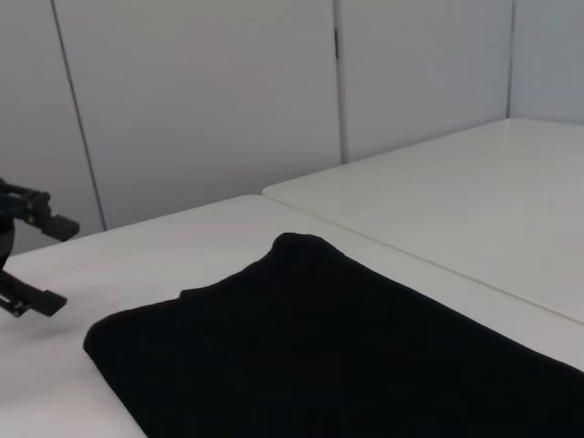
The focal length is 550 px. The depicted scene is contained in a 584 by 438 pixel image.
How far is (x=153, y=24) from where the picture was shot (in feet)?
2.526

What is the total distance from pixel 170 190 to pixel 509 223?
49.4cm

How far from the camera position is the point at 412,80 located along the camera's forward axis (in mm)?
985

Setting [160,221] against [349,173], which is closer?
[160,221]

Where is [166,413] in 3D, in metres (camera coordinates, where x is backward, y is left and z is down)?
(-0.371, 0.087, 0.129)

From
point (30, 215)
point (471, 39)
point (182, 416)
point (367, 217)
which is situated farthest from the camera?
point (471, 39)

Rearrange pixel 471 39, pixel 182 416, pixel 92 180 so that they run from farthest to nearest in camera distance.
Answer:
pixel 471 39, pixel 92 180, pixel 182 416

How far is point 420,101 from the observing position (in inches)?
39.62

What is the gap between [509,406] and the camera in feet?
1.146

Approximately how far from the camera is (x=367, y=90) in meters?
0.947

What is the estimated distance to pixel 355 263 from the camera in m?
0.562

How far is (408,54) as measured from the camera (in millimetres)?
963

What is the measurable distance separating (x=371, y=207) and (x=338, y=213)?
4.6 centimetres

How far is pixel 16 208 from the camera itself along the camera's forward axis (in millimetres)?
447

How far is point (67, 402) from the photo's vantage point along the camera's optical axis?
0.401m

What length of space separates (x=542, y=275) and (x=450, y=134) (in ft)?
1.970

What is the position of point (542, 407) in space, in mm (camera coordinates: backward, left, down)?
(-345, -151, 116)

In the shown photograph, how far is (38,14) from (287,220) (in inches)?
16.64

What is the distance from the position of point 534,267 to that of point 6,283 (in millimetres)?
466

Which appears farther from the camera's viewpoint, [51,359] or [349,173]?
[349,173]

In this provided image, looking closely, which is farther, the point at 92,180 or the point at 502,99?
the point at 502,99

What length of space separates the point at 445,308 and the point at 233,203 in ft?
1.353

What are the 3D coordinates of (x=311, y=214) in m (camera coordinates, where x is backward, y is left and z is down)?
(-0.723, -0.018, -0.008)
